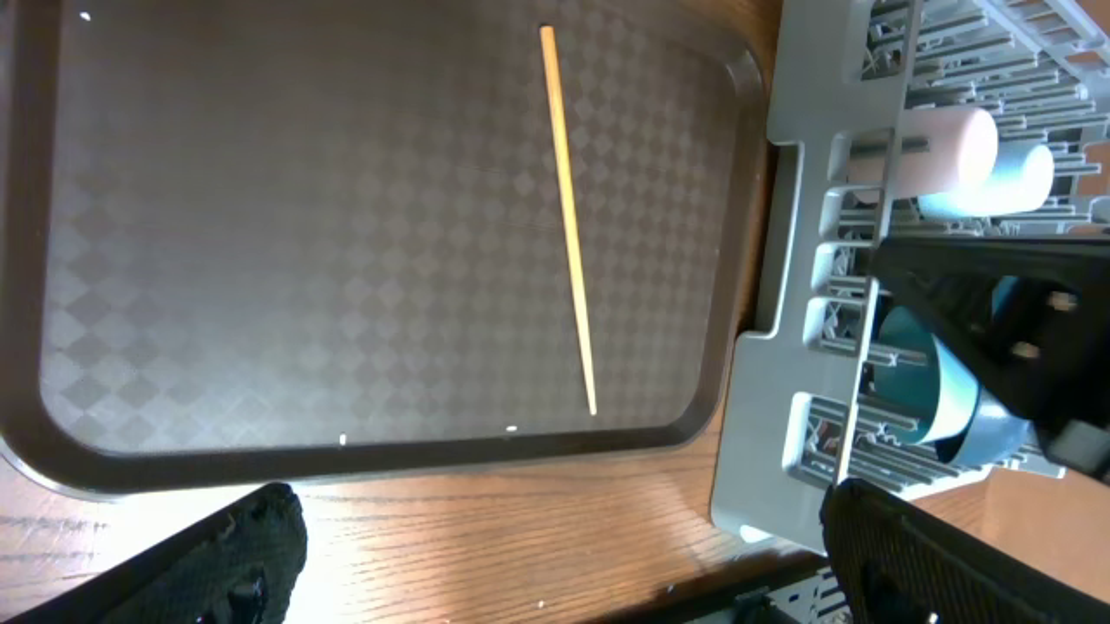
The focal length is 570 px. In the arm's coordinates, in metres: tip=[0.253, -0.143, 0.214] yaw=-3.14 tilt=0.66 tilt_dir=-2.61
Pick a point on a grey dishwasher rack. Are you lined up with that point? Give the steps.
Grey dishwasher rack: at (783, 207)
Going straight down, the gripper lands at: (304, 325)
Gap right in the image ≈ 0.332 m
Gap up in the image ≈ 0.069 m
Image right, in the arm's axes = (cos(yaw), sin(yaw)) = (cos(-3.14), sin(-3.14)) = (-1.000, -0.002)
Image up, in the arm's axes = (-sin(yaw), cos(yaw)) = (0.002, -1.000)
Move = gap right * image right + gap up * image up = 0.332 * (-1.000, -0.002) + 0.069 * (0.002, -1.000) = (-0.332, -0.070) m
Target = tip + move = (0.253, -0.143) + (-0.332, -0.070) = (-0.079, -0.213) m
Length of the move = sqrt((-0.332)^2 + (-0.070)^2) = 0.339 m
Lined up (within 0.02 m)? 0.339 >= 0.02, so no
